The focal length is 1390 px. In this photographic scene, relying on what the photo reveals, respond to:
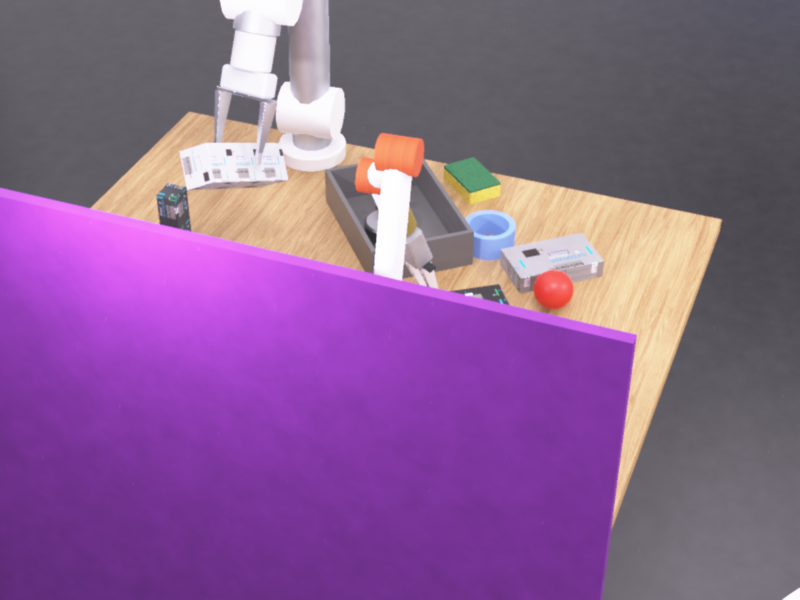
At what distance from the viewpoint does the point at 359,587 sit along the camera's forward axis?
7.492 feet

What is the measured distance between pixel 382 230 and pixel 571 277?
0.65 m

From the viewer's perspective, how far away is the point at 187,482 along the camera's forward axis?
2.29m

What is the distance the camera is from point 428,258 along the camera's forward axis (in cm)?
227.1

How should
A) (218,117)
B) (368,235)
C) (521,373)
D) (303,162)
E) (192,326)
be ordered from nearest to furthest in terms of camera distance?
(521,373), (192,326), (218,117), (368,235), (303,162)

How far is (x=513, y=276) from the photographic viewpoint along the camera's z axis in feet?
8.40

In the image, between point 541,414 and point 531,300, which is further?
point 531,300

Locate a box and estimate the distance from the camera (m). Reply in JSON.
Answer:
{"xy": [232, 166], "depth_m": 2.411}

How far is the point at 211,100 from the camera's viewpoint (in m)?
4.67

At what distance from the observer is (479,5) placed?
525.8 cm

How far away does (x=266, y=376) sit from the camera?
207.5 centimetres

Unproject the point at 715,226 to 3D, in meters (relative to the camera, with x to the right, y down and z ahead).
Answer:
(0.620, -0.144, 2.722)

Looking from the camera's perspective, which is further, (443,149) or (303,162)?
(443,149)

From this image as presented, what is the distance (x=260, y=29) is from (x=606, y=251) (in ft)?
2.58

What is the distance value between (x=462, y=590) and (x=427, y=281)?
506 mm

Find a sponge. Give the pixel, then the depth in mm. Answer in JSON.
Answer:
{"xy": [472, 180], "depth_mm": 2793}

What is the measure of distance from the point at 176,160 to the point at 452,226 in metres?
0.64

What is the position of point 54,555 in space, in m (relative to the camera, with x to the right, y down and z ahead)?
(-0.638, 0.472, 2.561)

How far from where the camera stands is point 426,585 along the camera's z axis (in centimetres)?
221.7
